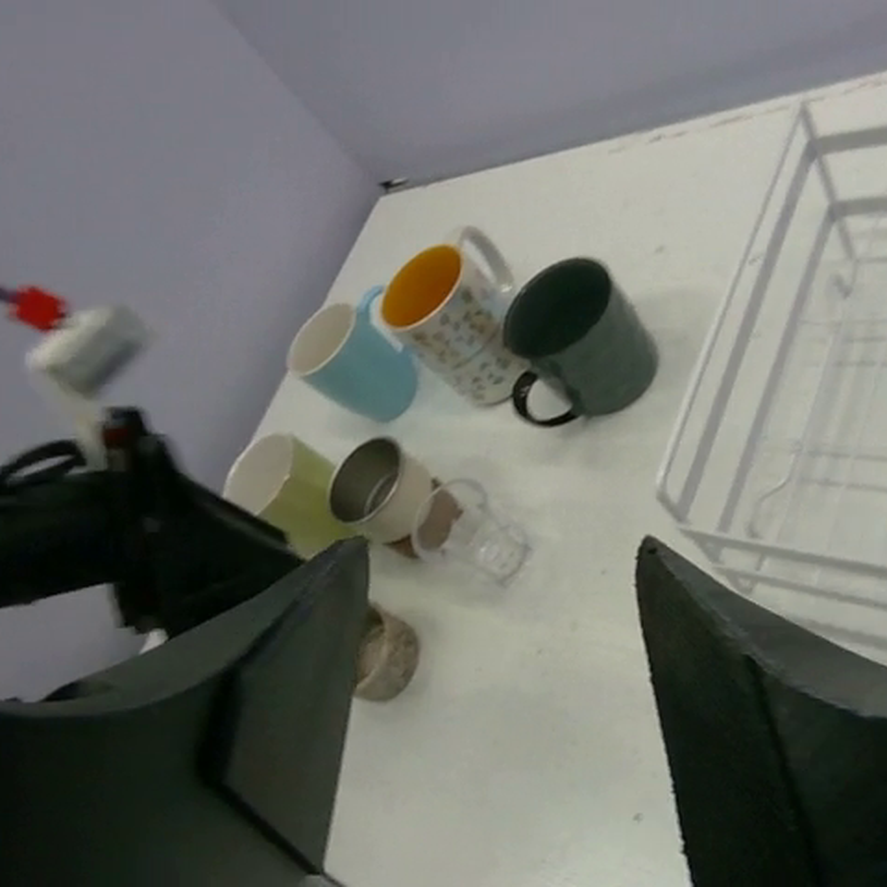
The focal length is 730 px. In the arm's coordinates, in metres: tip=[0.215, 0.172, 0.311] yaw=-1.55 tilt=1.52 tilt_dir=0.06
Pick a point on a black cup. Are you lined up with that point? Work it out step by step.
Black cup: pixel (603, 333)
Where the gripper would land, going straight down: (848, 794)
Error right in the picture ≈ -0.066 m
Error up in the picture ≈ 0.282 m
Picture right, in the arm's axes = (cos(yaw), sin(yaw)) = (cos(-1.55), sin(-1.55)) = (0.021, -1.000)
Picture up, in the arm's axes = (-sin(yaw), cos(yaw)) = (1.000, 0.021)
Move = error right × picture right + error up × picture up = -0.066 × (0.021, -1.000) + 0.282 × (1.000, 0.021) = (0.281, 0.072) m
Target = tip + move = (0.215, 0.172) + (0.281, 0.072) = (0.496, 0.244) m
Length of the move = √(0.281² + 0.072²) = 0.290 m
Lined up (within 0.02 m)? 0.290 ≥ 0.02, so no
